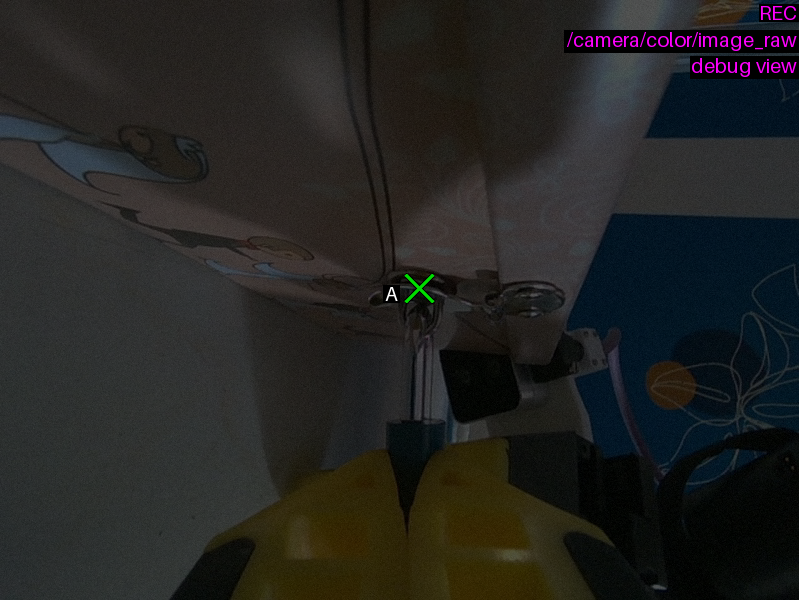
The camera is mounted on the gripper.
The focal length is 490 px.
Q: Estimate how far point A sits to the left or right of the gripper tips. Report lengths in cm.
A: right: 0.2
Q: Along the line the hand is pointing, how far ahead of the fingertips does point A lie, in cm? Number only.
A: 2.1
